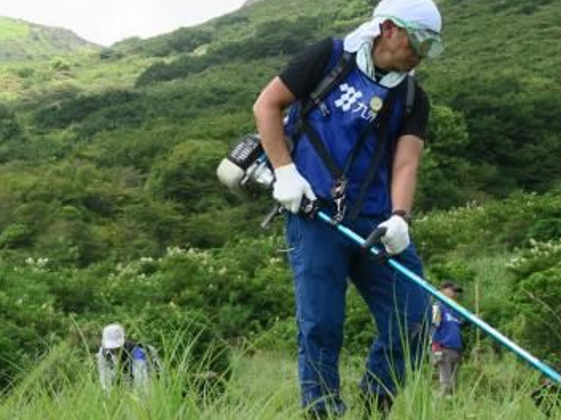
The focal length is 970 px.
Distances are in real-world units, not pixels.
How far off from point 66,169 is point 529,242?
70.3 ft

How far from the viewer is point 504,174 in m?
34.8

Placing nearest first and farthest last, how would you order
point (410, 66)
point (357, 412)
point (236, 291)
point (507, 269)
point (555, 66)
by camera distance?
point (357, 412) → point (410, 66) → point (507, 269) → point (236, 291) → point (555, 66)

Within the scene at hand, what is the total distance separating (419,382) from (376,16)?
1662mm

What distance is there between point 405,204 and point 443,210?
976 inches

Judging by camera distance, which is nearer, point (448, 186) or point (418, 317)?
point (418, 317)

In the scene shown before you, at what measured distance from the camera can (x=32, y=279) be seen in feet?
64.5

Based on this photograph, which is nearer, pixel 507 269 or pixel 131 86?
pixel 507 269

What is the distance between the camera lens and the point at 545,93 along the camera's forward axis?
38.4 m

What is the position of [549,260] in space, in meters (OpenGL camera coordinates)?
(3.65, -0.68, -13.32)

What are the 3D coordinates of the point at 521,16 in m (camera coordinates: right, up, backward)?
(14.96, 12.02, -60.64)

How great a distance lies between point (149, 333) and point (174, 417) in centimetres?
772

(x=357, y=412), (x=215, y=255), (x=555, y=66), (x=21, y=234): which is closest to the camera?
(x=357, y=412)

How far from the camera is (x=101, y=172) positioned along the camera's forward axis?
34.9m

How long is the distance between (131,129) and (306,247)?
45.2 m

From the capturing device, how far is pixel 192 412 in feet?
8.05

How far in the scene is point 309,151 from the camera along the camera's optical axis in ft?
12.0

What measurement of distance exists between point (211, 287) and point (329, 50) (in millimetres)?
14557

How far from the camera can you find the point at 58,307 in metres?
18.4

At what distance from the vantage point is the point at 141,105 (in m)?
56.4

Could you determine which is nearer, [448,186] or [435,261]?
[435,261]

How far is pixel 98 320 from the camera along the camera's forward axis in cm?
1513

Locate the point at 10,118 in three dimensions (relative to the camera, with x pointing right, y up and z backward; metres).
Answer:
(-17.17, 5.83, -60.63)
